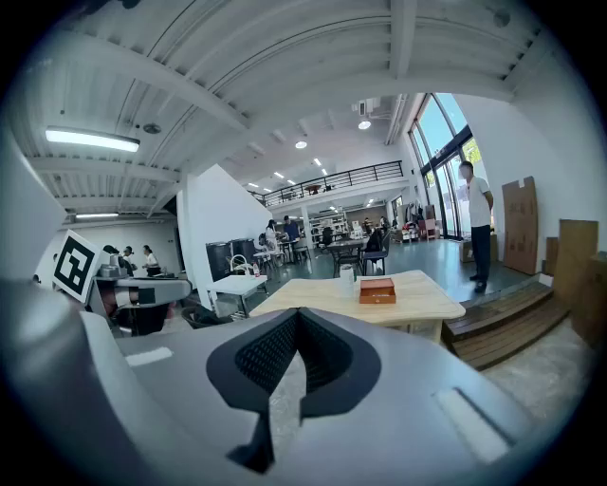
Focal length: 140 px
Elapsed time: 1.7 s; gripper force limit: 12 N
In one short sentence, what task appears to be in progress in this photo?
The gripper appears to be facing a table with objects on it, although the exact task is unclear.

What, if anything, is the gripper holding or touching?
Nothing visible

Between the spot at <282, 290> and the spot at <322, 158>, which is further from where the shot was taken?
spot at <322, 158>

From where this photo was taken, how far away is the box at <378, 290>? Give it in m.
0.92

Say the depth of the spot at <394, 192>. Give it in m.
6.02

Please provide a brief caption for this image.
Gripper view of a bright, open workspace

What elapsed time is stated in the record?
1.7 s

